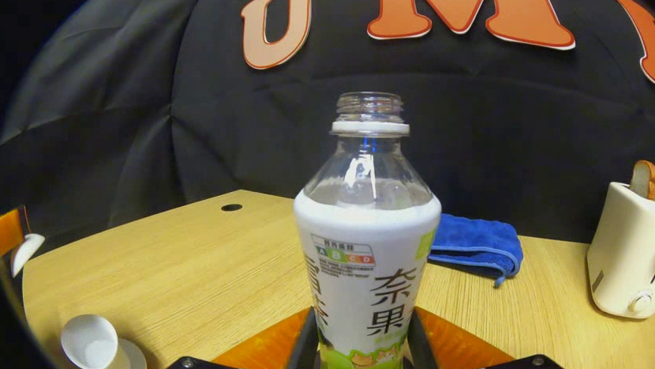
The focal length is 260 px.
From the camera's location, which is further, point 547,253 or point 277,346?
point 547,253

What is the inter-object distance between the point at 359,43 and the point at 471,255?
0.453m

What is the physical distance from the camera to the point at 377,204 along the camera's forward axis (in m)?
0.084

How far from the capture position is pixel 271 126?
0.609 m

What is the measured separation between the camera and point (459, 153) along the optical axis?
373mm

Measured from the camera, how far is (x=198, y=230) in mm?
494

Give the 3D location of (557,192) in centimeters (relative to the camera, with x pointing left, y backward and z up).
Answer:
(-36.9, -28.7, -0.5)

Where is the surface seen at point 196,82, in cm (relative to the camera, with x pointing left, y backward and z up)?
(47.9, -76.3, 41.9)

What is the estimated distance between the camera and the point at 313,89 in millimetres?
506

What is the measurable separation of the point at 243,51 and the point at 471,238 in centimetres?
73.6

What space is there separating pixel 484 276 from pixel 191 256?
0.461m

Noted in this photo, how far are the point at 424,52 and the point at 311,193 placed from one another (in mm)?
395

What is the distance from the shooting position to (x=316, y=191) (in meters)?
0.094

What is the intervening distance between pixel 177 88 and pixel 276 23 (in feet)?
1.969

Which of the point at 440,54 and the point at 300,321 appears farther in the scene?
the point at 440,54

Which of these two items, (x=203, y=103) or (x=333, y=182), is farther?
(x=203, y=103)

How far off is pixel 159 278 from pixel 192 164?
26.69 inches

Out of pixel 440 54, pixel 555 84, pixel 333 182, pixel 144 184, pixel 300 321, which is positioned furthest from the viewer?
pixel 144 184

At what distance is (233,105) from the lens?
67.0 cm

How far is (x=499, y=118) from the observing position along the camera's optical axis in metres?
0.315

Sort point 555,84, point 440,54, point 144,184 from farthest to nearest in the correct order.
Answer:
point 144,184 → point 440,54 → point 555,84

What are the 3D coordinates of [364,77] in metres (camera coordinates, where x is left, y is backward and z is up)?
(-0.063, -0.430, 0.227)

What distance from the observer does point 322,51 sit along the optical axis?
466 millimetres
